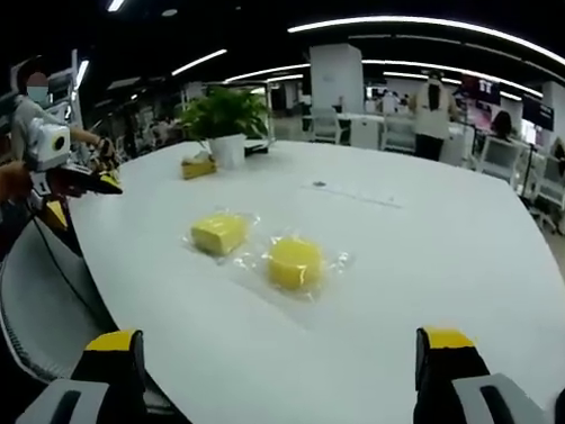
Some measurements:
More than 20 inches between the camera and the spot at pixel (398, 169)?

yep

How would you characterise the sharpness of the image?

Somewhat soft and blurry.

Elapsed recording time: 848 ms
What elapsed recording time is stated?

848 ms.

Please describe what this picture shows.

A wide-angle view shows a white table in an office holding two yellow items in clear plastic wrapping and a potted plant, with gripper fingers in the foreground and people and chairs in the background.

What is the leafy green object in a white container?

It is a potted plant.

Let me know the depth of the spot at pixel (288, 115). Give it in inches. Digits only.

212.9

